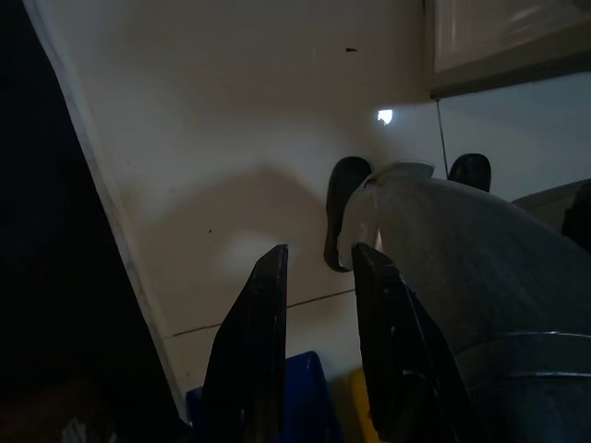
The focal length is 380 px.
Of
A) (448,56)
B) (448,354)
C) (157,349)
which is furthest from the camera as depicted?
(157,349)

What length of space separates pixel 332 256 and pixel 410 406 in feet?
1.912

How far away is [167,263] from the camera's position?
63.8 centimetres

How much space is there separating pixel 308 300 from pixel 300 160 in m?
0.248

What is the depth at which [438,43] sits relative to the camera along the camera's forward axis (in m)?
0.542

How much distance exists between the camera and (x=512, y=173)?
0.659 meters

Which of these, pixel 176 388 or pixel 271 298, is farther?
pixel 176 388

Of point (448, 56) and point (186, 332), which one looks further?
point (186, 332)

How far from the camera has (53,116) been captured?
565 mm

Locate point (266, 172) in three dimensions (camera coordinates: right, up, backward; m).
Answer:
(-0.053, 0.079, -0.613)

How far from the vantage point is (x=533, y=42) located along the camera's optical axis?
0.341 metres

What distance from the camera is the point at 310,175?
24.44 inches

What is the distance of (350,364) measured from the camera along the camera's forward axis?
70.3 cm

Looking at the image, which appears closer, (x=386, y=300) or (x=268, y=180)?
(x=386, y=300)

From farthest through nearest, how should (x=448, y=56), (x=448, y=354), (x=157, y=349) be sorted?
1. (x=157, y=349)
2. (x=448, y=56)
3. (x=448, y=354)

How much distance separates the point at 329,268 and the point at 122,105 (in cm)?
42.2

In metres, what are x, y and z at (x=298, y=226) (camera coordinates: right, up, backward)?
(0.000, -0.010, -0.639)

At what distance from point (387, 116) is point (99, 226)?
50.1 centimetres

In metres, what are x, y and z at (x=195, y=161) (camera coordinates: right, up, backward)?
(-0.166, 0.094, -0.602)

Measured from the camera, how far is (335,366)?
2.304 ft

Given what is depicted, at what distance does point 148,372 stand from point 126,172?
1.184ft

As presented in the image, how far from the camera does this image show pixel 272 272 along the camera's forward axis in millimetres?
91

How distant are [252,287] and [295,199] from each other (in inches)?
21.44
